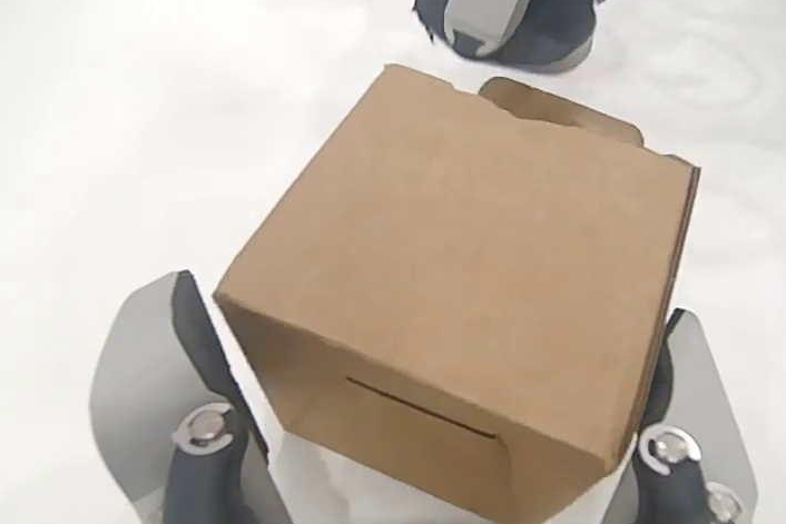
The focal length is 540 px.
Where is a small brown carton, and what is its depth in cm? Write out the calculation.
Location: (458, 268)
Edges: (280, 200), (655, 365)
Span in pixels = sqrt((655 - 280)**2 + (365 - 200)**2) = 410 px
Physical span ~ 8.0 cm
Distance = focal length * physical span / span in pixels = 540 * 8.0 / 410 = 10.5 cm
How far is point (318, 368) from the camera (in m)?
0.106
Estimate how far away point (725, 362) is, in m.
0.189
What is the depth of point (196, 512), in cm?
7.3
